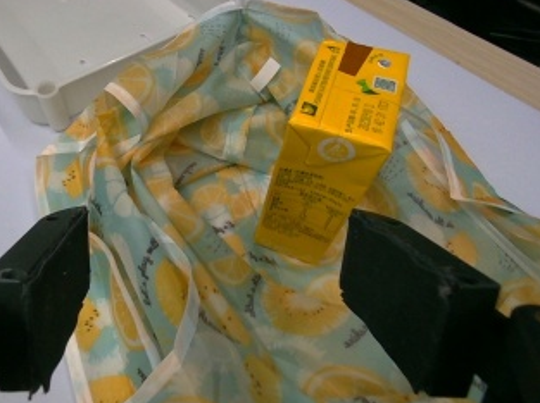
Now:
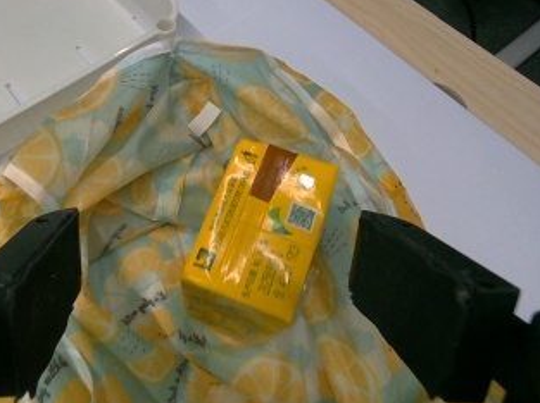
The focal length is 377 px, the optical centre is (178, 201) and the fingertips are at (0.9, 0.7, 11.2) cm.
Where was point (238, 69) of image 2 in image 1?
[297, 29]
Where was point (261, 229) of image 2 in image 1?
[352, 92]
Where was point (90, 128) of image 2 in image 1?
[177, 61]
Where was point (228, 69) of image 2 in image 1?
[289, 27]
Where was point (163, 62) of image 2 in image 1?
[234, 20]
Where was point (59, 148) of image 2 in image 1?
[152, 75]
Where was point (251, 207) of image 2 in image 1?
[341, 78]
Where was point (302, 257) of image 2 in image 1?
[391, 108]
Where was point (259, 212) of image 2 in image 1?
[349, 81]
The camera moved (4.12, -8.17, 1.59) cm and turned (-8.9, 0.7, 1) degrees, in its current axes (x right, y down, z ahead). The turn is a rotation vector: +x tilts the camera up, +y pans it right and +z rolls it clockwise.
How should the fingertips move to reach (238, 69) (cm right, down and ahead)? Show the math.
In image 1: (297, 29)
Lens distortion: small
With the camera's turn undone = (297, 29) rotated by (8.9, -0.7, -1) degrees = (299, -49)
Shift in y = -49 − 69 = -118 px
Pixels from centre = -49 − 201 = -250 px
Depth = (focal length × move down − pixels from centre × move ahead) ÷ shift = (377 × (-8.17) − (-250) × 1.59) ÷ (-118) = (-3080.09 − (-397.5)) ÷ (-118) = -2682.59 ÷ (-118) = 22.7 cm
Right of the camera = (x − centre x) × depth ÷ focal length = (238 − 178) × 22.7 ÷ 377 = 3.6 cm
Down from the camera = (y − centre y) × depth ÷ focal length = (69 − 201) × 22.7 ÷ 377 = -7.9 cm
From the fingertips = (right, down, depth) − fingertips = (3.6, -7.9, 22.7) − (0.9, 0.7, 11.2) = (2.7, -8.6, 11.5) cm
Between the fingers? no
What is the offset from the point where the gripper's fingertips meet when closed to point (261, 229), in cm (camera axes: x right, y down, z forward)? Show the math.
In image 1: (352, 92)
Lens distortion: small
With the camera's turn undone = (352, 92) rotated by (8.9, -0.7, -1) degrees = (354, 23)
Shift in y = 23 − 229 = -206 px
Pixels from centre = 23 − 201 = -178 px
Depth = (focal length × move down − pixels from centre × move ahead) ÷ shift = (377 × (-8.17) − (-178) × 1.59) ÷ (-206) = (-3080.09 − (-283.02)) ÷ (-206) = -2797.07 ÷ (-206) = 13.6 cm
Right of the camera = (x − centre x) × depth ÷ focal length = (261 − 178) × 13.6 ÷ 377 = 3.0 cm
Down from the camera = (y − centre y) × depth ÷ focal length = (229 − 201) × 13.6 ÷ 377 = 1.0 cm
From the fingertips = (right, down, depth) − fingertips = (3.0, 1.0, 13.6) − (0.9, 0.7, 11.2) = (2.1, 0.3, 2.4) cm
Between the fingers? no
